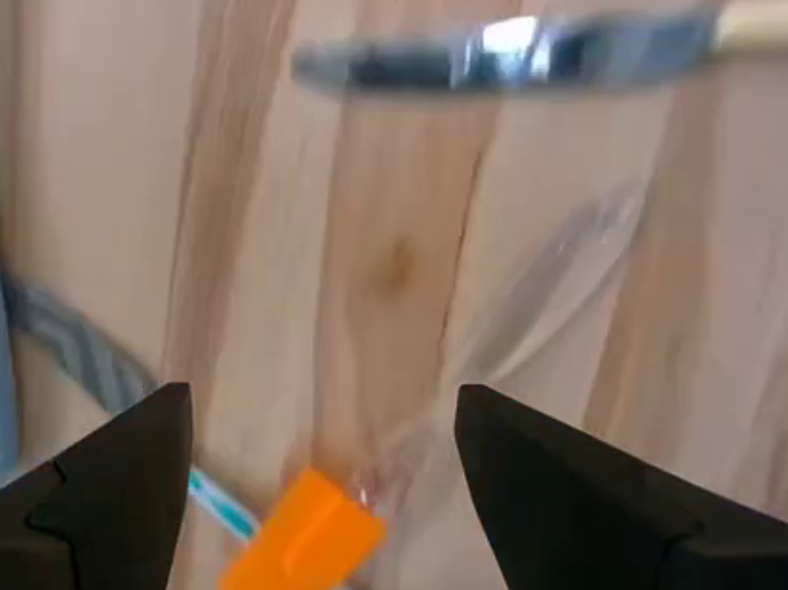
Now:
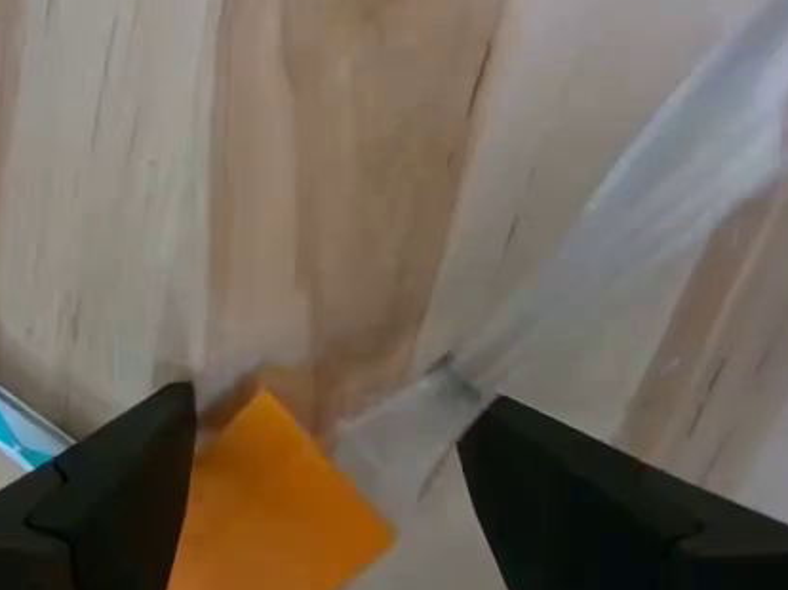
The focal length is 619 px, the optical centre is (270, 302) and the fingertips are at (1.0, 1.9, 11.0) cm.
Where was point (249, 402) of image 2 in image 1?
[305, 468]
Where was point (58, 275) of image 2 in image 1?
[239, 417]
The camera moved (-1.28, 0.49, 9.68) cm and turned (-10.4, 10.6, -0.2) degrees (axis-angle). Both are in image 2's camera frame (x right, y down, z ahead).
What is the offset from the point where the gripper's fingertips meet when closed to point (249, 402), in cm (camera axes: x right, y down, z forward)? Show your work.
In image 1: (305, 468)
Lens distortion: too large to triangulate
Depth by eye ≈ 10.8 cm
Right of the camera = (x - centre x) · depth / focal length = (249 - 270) · 10.8 / 619 = -0.4 cm
Down from the camera = (y - centre y) · depth / focal length = (402 - 302) · 10.8 / 619 = 1.7 cm
Offset = (right, down, depth) - fingertips = (-0.4, 1.7, 10.8) - (1.0, 1.9, 11.0) = (-1.4, -0.2, -0.2) cm
Between the fingers? yes
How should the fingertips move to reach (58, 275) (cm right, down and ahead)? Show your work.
In image 1: (239, 417)
Lens distortion: small
With the camera's turn undone = (239, 417) rotated by (10.4, -10.6, 0.2) degrees = (123, 304)
Parallax in x = 123 - 58 = 65 px
Pixels from centre = 123 - 270 = -147 px
Depth = (focal length · move right - pixels from centre · move ahead) / parallax = (619 · (-1.28) - (-147) · 9.68) / 65 = (-792.32 - (-1422.96)) / 65 = 630.64 / 65 = 9.7 cm
Right of the camera = (x - centre x) · depth / focal length = (58 - 270) · 9.7 / 619 = -3.3 cm
Down from the camera = (y - centre y) · depth / focal length = (275 - 302) · 9.7 / 619 = -0.4 cm
Offset = (right, down, depth) - fingertips = (-3.3, -0.4, 9.7) - (1.0, 1.9, 11.0) = (-4.3, -2.3, -1.3) cm
Between the fingers? no
